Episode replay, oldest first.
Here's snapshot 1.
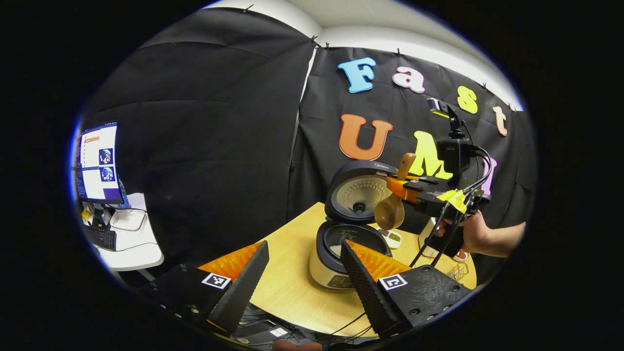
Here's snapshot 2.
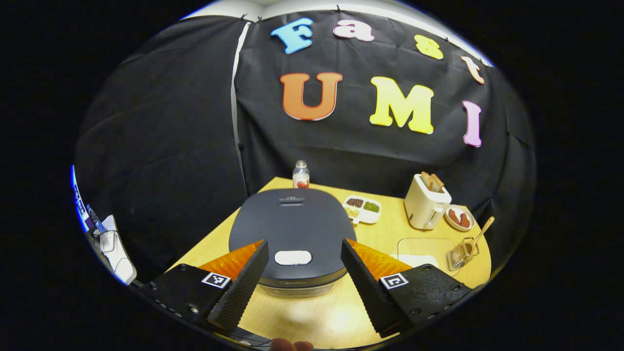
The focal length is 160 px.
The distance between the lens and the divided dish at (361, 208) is 54.5 cm.
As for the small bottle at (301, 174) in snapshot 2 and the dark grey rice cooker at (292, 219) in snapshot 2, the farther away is the small bottle.
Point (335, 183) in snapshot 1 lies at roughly 38.7 cm from the camera.
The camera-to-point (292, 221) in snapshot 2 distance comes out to 23.4 cm.
